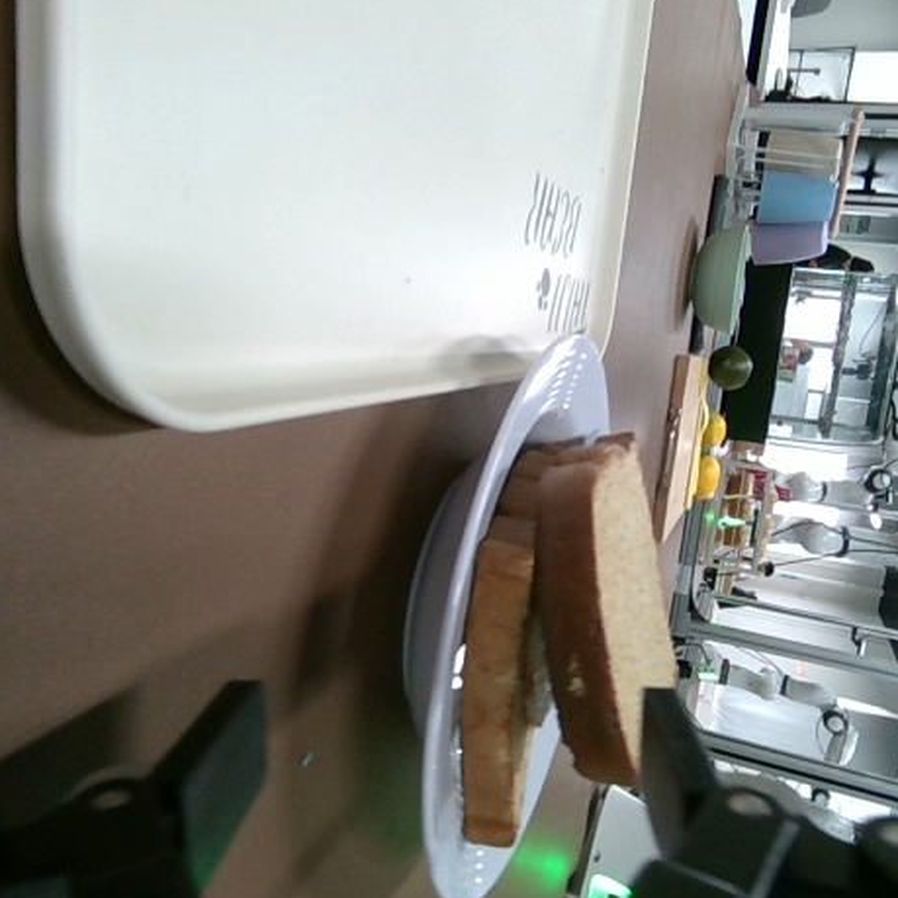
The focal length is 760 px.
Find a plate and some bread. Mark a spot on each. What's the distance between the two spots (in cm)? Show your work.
Plate: at (562, 415), depth ~ 30.9 cm
Bread: at (597, 576), depth ~ 22.2 cm
Gap in the image plane ~ 5.1 cm
Depth gap = 30.9 - 22.2 = 8.7 cm
Straight-line distance = sqrt(gap in the image plane**2 + depth gap**2) = sqrt(5.1**2 + 8.7**2) = 10.1 cm
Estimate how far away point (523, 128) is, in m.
0.287
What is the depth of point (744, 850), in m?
0.101
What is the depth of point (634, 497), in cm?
30.1
